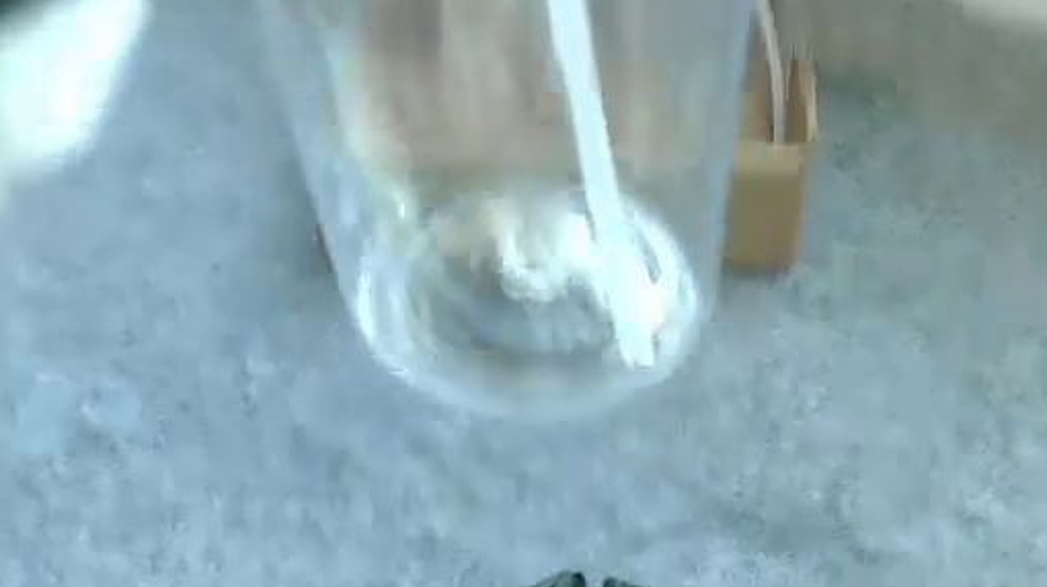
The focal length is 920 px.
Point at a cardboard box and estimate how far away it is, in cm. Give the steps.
Location: (768, 183)
Opposite edges: (736, 158), (805, 169)
Size in the image = sqrt((805 - 736)**2 + (169 - 158)**2) = 70 px
Actual size ~ 2.1 cm
Distance from the camera = focal length * actual size / size in the image = 920 * 2.1 / 70 = 27.6 cm
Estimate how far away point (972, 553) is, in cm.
23.3
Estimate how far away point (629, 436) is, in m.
0.259
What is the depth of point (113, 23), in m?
0.432
